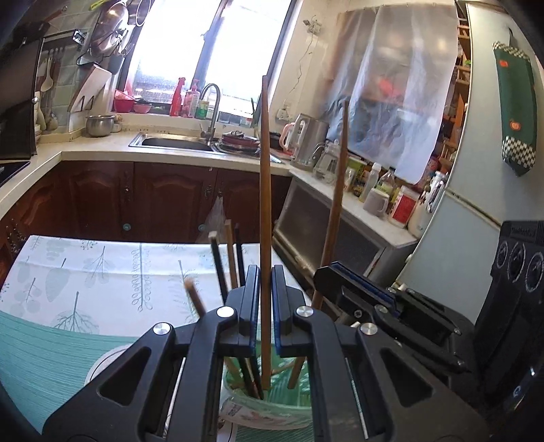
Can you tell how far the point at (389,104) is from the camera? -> 992 mm.
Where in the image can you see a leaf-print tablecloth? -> (102,272)
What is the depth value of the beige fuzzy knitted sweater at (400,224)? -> Beige fuzzy knitted sweater not found.
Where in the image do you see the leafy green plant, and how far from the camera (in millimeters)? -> Can't see any leafy green plant.
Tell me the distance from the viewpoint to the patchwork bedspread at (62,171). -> Can't see any patchwork bedspread.
